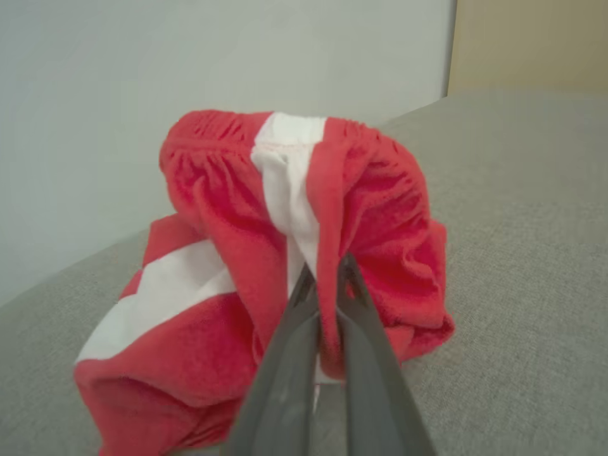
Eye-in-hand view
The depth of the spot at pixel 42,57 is 33.1cm.
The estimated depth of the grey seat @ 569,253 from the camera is 18.5cm.
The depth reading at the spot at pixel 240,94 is 47.9cm.
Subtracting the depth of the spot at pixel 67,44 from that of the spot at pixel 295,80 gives 18.5cm.
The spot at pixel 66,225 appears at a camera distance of 38.7cm.
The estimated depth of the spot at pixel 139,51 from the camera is 38.3cm.
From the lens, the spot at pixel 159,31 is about 38.9cm away.
